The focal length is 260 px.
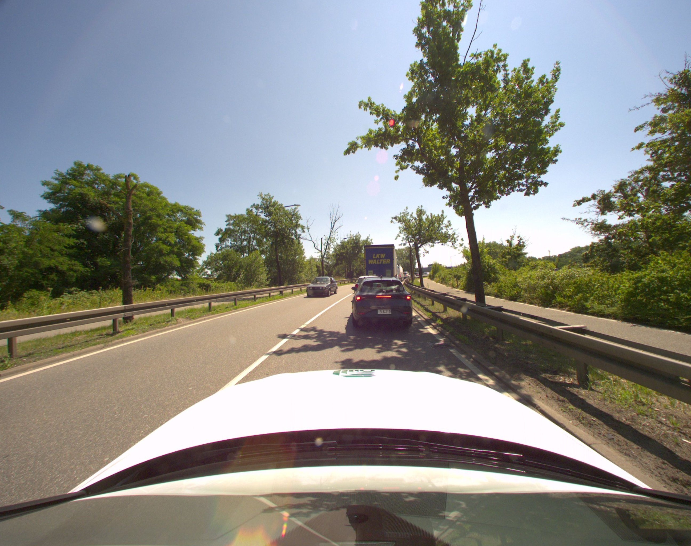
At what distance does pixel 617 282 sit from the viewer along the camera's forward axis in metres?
7.33

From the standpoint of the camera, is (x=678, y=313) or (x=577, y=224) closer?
(x=678, y=313)

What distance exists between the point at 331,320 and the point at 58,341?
674 centimetres

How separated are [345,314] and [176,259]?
19.8 m

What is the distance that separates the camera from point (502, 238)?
21.1 m

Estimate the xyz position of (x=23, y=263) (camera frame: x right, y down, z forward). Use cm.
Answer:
(-1933, -50, 1531)

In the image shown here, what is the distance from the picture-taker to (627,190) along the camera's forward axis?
461 inches

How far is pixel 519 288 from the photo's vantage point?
11.1 metres

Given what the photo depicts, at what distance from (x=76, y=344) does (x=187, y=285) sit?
20.7 m

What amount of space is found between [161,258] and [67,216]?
737cm

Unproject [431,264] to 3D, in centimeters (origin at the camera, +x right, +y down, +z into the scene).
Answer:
(1466, -128, 4671)

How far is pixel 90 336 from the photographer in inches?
254

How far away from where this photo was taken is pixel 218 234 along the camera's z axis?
142ft

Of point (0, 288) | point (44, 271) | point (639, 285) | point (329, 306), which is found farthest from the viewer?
point (44, 271)

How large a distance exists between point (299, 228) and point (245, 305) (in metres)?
10.1

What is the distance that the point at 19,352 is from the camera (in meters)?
4.89

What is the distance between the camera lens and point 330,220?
104 ft

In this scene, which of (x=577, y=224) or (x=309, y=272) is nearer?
(x=577, y=224)

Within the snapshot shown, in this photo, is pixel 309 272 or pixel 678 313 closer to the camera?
pixel 678 313

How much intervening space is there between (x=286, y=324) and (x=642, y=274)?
30.2ft

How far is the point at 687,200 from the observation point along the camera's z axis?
6.13 m

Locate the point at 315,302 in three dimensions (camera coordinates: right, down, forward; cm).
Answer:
(-190, 170, 1422)

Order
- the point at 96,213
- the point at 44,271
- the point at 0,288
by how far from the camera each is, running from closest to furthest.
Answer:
the point at 0,288 → the point at 44,271 → the point at 96,213
